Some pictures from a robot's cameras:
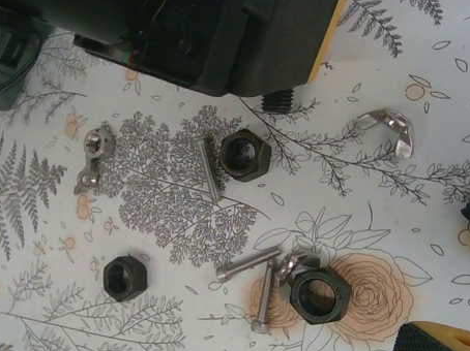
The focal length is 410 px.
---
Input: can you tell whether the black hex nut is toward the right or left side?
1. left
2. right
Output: 1
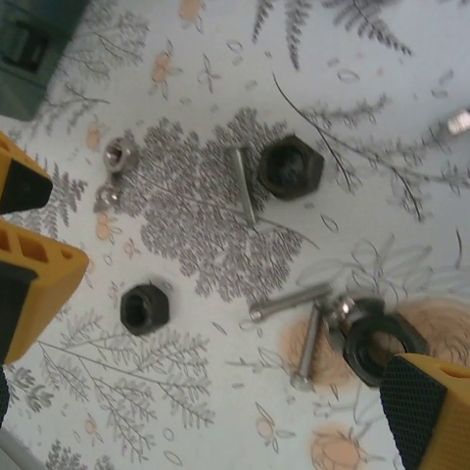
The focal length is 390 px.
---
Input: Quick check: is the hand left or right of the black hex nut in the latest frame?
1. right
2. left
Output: 1
